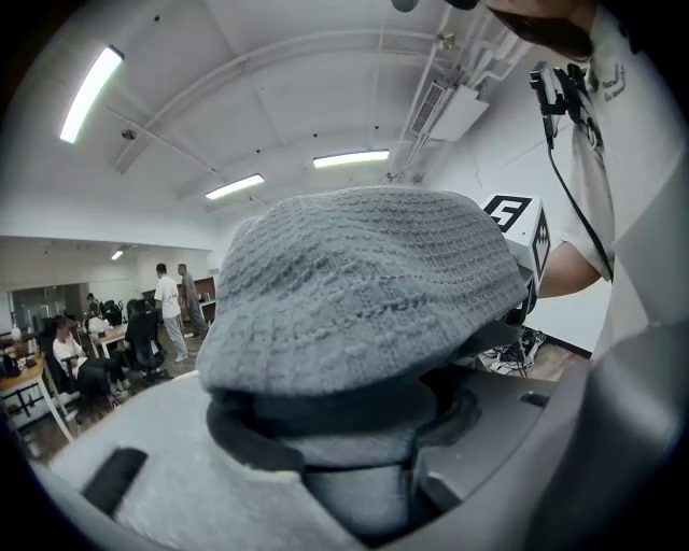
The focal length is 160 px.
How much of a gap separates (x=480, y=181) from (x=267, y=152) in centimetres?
381.8

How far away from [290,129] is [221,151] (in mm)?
1388

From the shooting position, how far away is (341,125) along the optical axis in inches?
87.90

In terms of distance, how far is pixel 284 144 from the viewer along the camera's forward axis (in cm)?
241.1

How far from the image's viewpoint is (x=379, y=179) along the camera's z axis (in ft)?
12.548

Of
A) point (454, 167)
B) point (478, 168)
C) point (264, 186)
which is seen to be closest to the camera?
point (478, 168)

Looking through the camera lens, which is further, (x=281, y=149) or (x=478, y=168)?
(x=281, y=149)

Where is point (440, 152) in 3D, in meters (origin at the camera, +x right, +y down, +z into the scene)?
(1.992, -2.532, 2.604)

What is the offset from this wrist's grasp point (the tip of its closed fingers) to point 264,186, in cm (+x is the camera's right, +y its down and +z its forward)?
(-197.2, -220.8, 336.4)

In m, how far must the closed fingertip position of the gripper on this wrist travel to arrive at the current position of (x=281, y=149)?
3.663

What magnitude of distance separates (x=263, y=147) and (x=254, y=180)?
0.699 metres

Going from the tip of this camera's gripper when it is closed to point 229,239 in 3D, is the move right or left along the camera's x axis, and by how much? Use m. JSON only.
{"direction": "left", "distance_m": 3.345}

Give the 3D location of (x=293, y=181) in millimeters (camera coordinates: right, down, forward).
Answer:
(-1222, -2232, 3493)

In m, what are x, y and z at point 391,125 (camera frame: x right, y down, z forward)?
(0.849, -2.708, 2.274)

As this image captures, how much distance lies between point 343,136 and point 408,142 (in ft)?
4.094

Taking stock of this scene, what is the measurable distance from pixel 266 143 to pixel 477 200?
384.6 cm

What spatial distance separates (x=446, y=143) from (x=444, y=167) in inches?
19.51

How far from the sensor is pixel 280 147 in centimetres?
251.5

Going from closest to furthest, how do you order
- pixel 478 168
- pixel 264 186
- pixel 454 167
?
1. pixel 478 168
2. pixel 454 167
3. pixel 264 186

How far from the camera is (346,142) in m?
2.611

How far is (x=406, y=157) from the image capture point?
301.6 cm

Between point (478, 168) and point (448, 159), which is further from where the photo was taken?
point (448, 159)

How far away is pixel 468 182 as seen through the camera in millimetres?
2222

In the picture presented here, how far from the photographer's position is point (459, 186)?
2.489m

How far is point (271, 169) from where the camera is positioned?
300.0 cm
